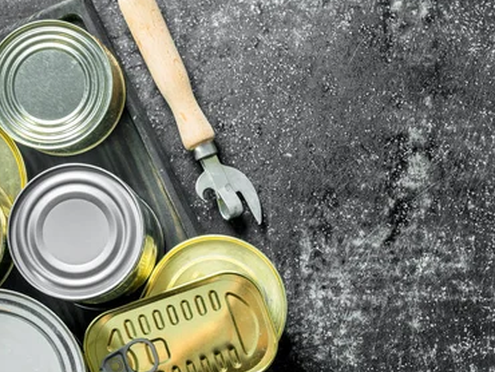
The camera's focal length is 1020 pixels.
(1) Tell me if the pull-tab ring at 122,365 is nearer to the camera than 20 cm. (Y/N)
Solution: N
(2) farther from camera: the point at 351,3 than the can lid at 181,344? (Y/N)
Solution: Y
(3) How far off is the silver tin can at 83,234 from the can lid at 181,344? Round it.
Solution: about 8 cm
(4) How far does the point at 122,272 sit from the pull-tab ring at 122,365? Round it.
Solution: about 6 cm
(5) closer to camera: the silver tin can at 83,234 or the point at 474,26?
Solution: the silver tin can at 83,234
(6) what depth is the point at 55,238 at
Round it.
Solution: about 56 cm
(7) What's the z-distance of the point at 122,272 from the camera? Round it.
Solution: about 56 cm
